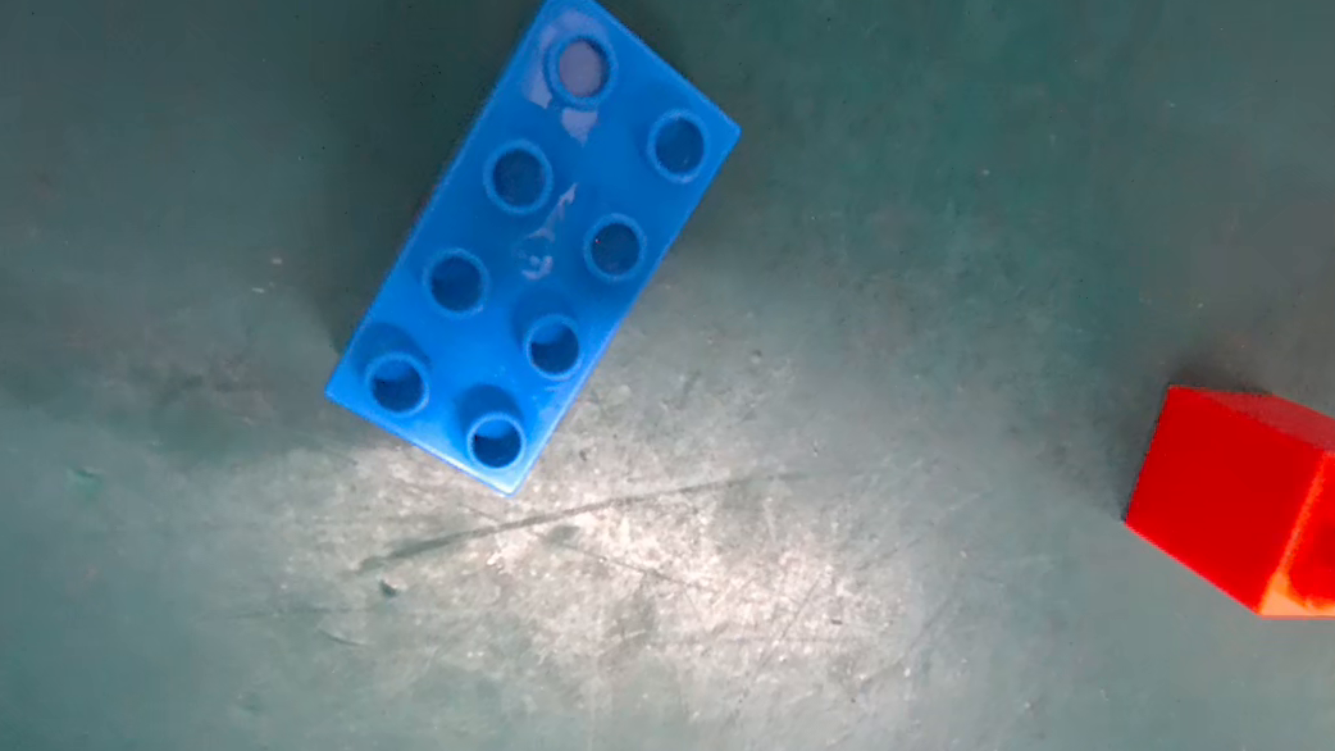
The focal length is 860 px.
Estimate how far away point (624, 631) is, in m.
0.168
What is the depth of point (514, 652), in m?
0.164
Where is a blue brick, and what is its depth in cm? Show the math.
Position in the image: (595, 148)
Edges: (419, 445), (651, 52)
Size in the image = √((651 − 419)² + (445 − 52)²) = 456 px
Physical size ≈ 6.1 cm
Depth = focal length × physical size ÷ size in the image = 860 × 6.1 ÷ 456 = 11.5 cm
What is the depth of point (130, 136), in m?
0.120
